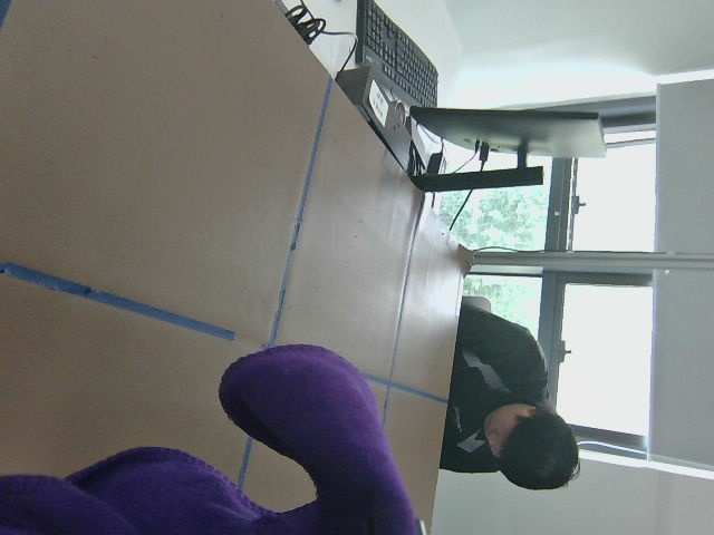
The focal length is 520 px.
depth at pixel (123, 19) = 45.2cm
depth of pixel (347, 119) = 81.5cm
pixel (136, 164)-pixel (490, 340) closer to camera = pixel (136, 164)
pixel (508, 260) distance from lens = 152.8cm
pixel (174, 435) camera depth = 52.7cm
